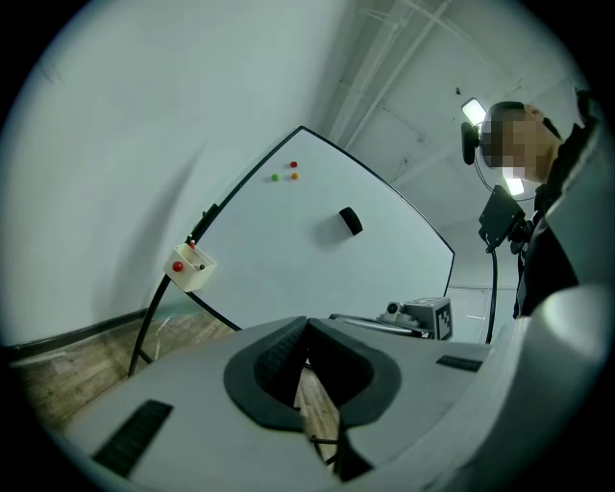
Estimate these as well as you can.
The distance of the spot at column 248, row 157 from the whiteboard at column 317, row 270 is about 118.4 cm.
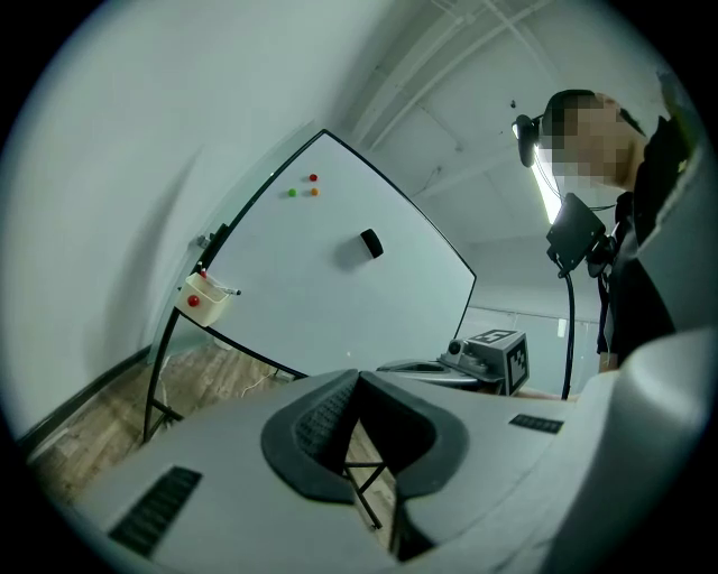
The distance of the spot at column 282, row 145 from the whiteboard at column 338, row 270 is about 133.1 cm.
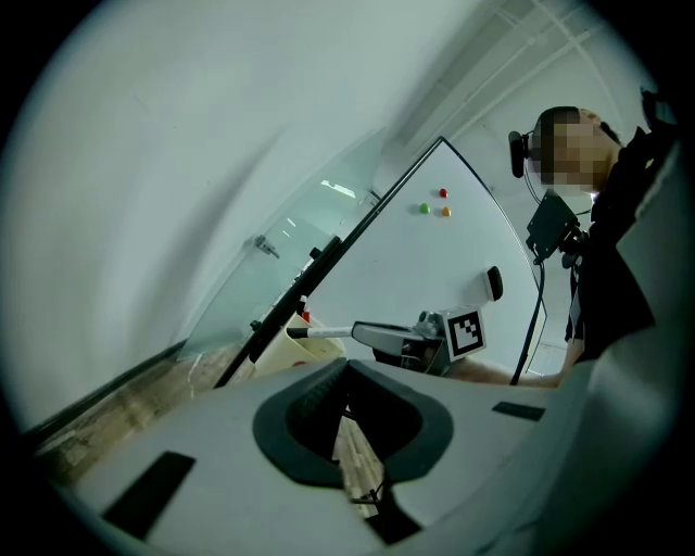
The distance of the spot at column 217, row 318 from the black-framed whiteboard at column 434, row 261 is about 132.4 cm.
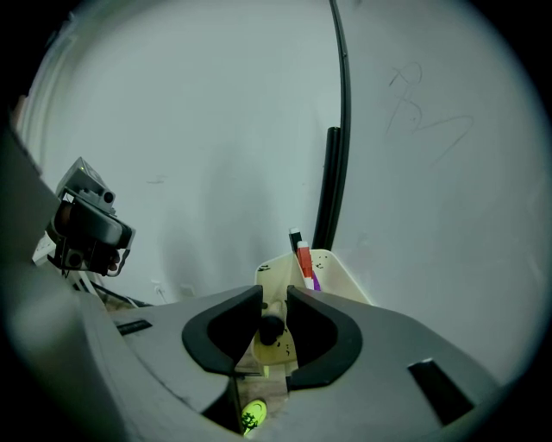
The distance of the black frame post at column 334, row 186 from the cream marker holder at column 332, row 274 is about 11.8 cm.
